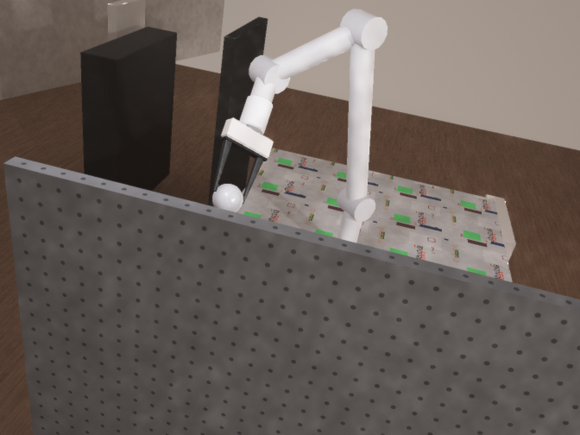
Let me know the depth of the surface at (243, 198). Measure in meters. Tell me briefly. It's roughly 1.23 m from the lens.
Find which of the ball near (228, 198) and the surface at (25, 384) lies farther from the camera. Tell me briefly. The surface at (25, 384), by depth.
Can you estimate how far the surface at (87, 394) is from the ball near (228, 198) (meters)? Tell me briefly. Best guess: 0.54 m.
Is the surface at (87, 394) or the surface at (260, 97) the nearer one? Tell me briefly. the surface at (87, 394)
Work out how far the surface at (463, 223) is from the camera's viewpoint. Measure in meters. Tell me briefly. That's 1.82 m.
Is distance camera to the surface at (284, 66) smaller than 3 m? Write 1 for yes and 0 for no. 1
How far off is the surface at (463, 223) from the surface at (25, 384) (meters)? Tell me briefly. roughly 1.66 m
